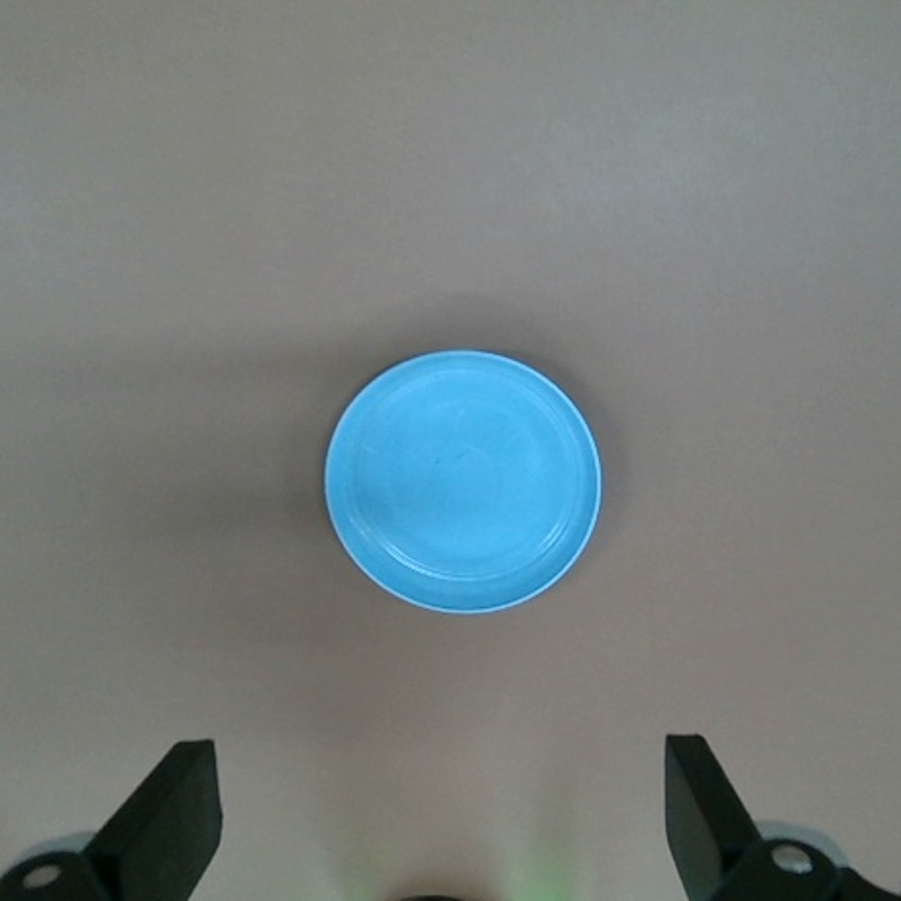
[request] Looking at this frame, how far are the fingertips from the blue plate located at (464, 483) in cm? A rough figure will do.
[reply] 41 centimetres
